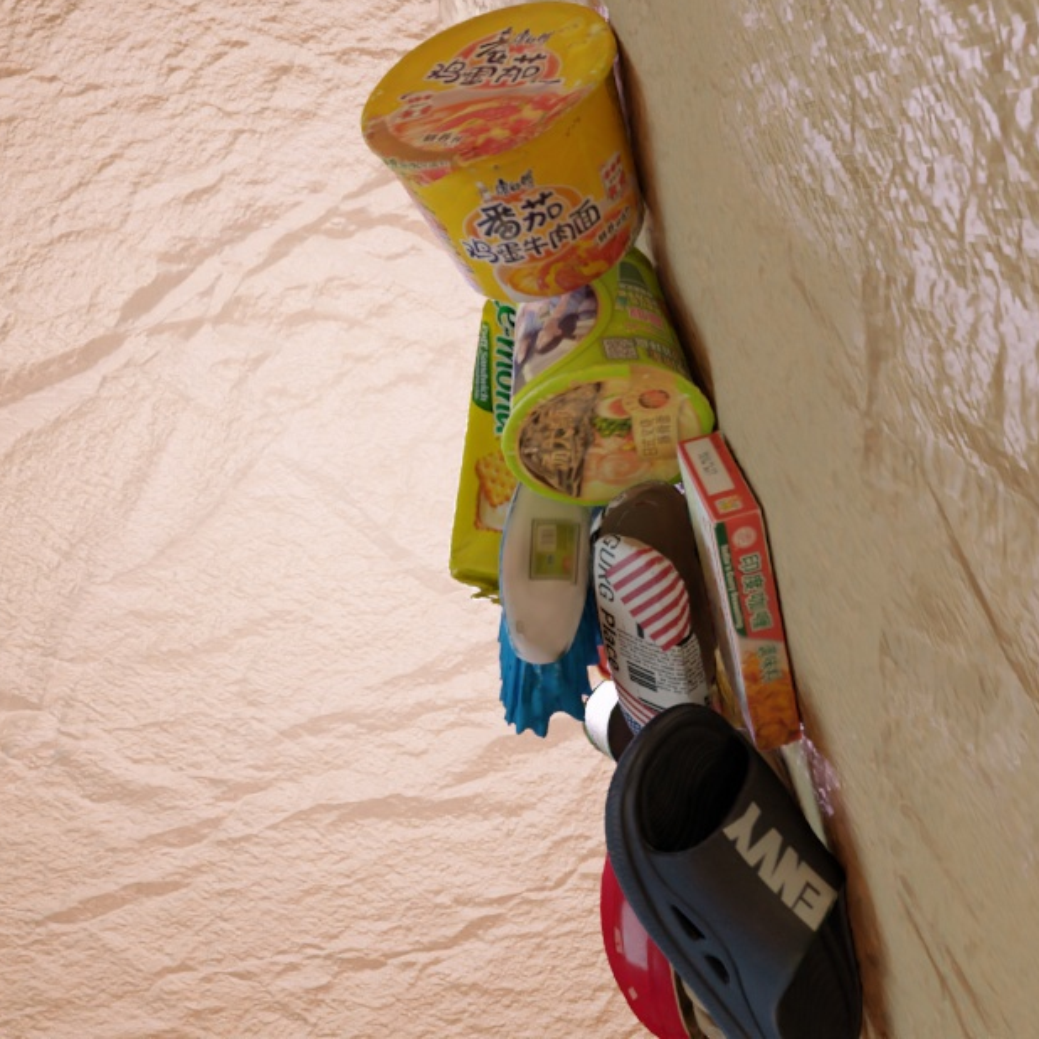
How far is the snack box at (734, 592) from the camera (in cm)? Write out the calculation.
Opposite edges: (710, 434), (776, 749)
Real size ≈ 16.8 cm
Size in pixels = √((776 − 710)² + (749 − 434)²) = 322 px
Focal length ≈ 1540 px
Depth = focal length × real size ÷ size in pixels = 1540 × 16.8 ÷ 322 = 80.3 cm
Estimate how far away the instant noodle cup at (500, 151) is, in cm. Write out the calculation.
Opposite edges: (506, 7), (504, 302)
Real size ≈ 15.6 cm
Size in pixels = √((506 − 504)² + (302 − 7)²) = 295 px
Depth = focal length × real size ÷ size in pixels = 1540 × 15.6 ÷ 295 = 81.4 cm
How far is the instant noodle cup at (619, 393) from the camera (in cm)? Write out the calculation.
Opposite edges: (524, 304), (609, 502)
Real size ≈ 11.8 cm
Size in pixels = √((609 − 524)² + (502 − 304)²) = 215 px
Depth = focal length × real size ÷ size in pixels = 1540 × 11.8 ÷ 215 = 84.5 cm
